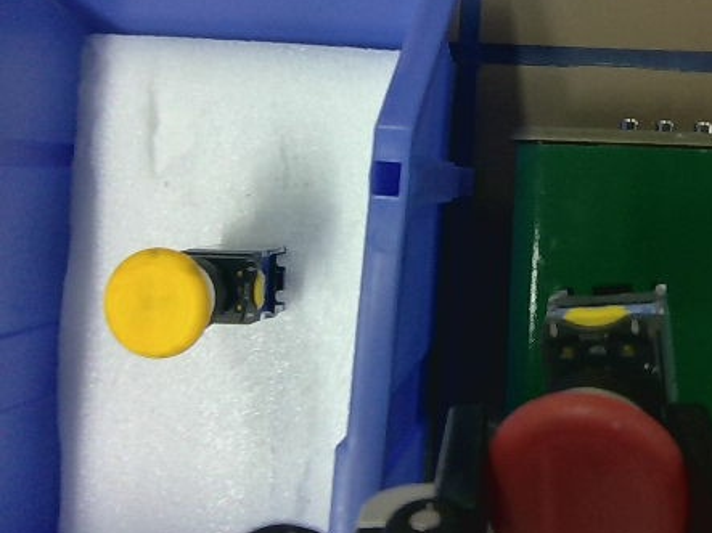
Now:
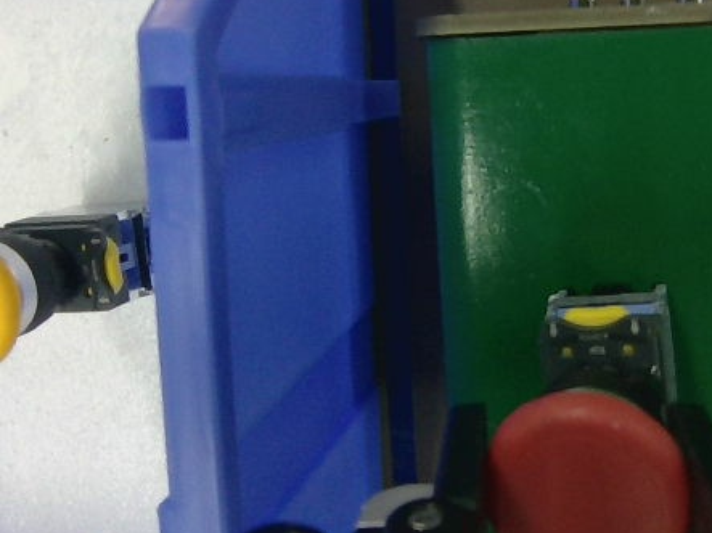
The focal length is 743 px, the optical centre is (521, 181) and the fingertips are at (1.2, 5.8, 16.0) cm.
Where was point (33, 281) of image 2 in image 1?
[213, 293]
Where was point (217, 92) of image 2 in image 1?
[413, 167]
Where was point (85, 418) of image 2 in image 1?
[192, 420]
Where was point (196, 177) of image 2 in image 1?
[398, 222]
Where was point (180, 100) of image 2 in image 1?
[395, 171]
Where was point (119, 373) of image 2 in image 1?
[228, 383]
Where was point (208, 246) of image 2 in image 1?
[396, 270]
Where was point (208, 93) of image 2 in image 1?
[411, 168]
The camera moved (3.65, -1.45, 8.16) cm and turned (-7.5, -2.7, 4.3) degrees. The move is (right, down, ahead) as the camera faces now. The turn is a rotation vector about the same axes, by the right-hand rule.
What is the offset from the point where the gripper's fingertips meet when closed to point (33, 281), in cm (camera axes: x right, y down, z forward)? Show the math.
In image 1: (213, 293)
Lens distortion: small
With the camera's turn undone = (213, 293) rotated by (7.5, 2.7, -4.3) degrees = (262, 215)
Parallax in x = 262 - 33 = 229 px
Pixels from centre = 262 - 521 = -259 px
Depth = (focal length · move right - pixels from centre · move ahead) / parallax = (743 · 3.65 - (-259) · 8.16) / 229 = (2711.95 - (-2113.44)) / 229 = 4825.39 / 229 = 21.1 cm
Right of the camera = (x - centre x) · depth / focal length = (33 - 521) · 21.1 / 743 = -13.9 cm
Down from the camera = (y - centre y) · depth / focal length = (281 - 181) · 21.1 / 743 = 2.8 cm
From the fingertips = (right, down, depth) - fingertips = (-13.9, 2.8, 21.1) - (1.2, 5.8, 16.0) = (-15.1, -3.0, 5.1) cm
Is that point where the fingertips would close? no
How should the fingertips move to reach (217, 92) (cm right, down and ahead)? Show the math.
In image 1: (413, 167)
Lens distortion: small
With the camera's turn undone = (413, 167) rotated by (7.5, 2.7, -4.3) degrees = (443, 76)
Parallax in x = 443 - 217 = 226 px
Pixels from centre = 443 - 521 = -78 px
Depth = (focal length · move right - pixels from centre · move ahead) / parallax = (743 · 3.65 - (-78) · 8.16) / 226 = (2711.95 - (-636.48)) / 226 = 3348.43 / 226 = 14.8 cm
Right of the camera = (x - centre x) · depth / focal length = (217 - 521) · 14.8 / 743 = -6.1 cm
Down from the camera = (y - centre y) · depth / focal length = (92 - 181) · 14.8 / 743 = -1.8 cm
From the fingertips = (right, down, depth) - fingertips = (-6.1, -1.8, 14.8) - (1.2, 5.8, 16.0) = (-7.3, -7.6, -1.2) cm
Is that point where the fingertips would close? no
